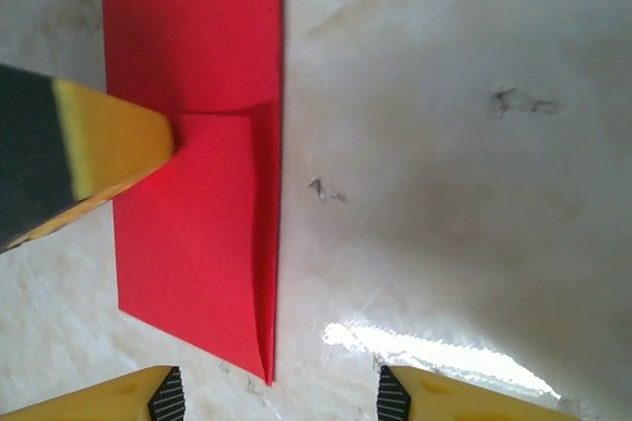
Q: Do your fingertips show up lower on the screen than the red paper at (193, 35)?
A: Yes.
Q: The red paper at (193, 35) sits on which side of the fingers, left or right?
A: Left for the red paper at (193, 35).
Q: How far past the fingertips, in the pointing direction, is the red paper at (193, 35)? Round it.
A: The red paper at (193, 35) is 0.09 m ahead.
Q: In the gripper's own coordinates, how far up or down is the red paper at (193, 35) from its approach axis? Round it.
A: Shift 0.07 m up.
